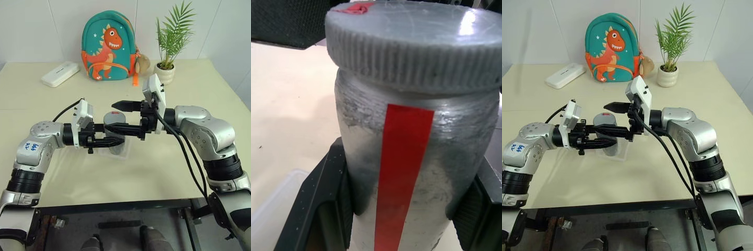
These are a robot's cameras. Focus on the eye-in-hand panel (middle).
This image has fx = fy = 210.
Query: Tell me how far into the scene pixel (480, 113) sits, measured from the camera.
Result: 5.3 cm
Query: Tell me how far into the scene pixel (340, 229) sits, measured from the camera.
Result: 6.6 cm
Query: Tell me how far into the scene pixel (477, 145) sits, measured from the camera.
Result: 5.5 cm
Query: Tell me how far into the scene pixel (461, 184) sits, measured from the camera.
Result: 6.0 cm
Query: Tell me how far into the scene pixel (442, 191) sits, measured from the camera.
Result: 5.9 cm
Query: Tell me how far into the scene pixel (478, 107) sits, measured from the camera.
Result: 5.2 cm
